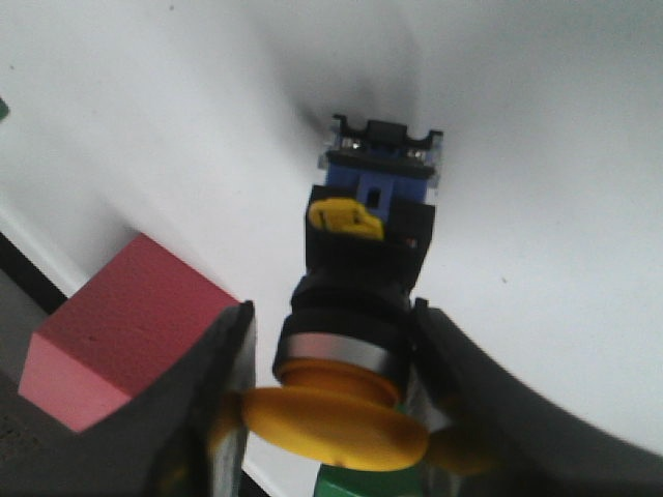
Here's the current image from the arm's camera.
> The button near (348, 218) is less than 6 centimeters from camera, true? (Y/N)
N
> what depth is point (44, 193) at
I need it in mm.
231 millimeters
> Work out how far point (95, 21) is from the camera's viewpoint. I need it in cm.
16.6 centimeters
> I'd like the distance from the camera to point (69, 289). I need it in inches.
10.7 inches
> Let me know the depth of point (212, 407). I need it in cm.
7.9 centimeters
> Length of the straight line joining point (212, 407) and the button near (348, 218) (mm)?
54 millimeters
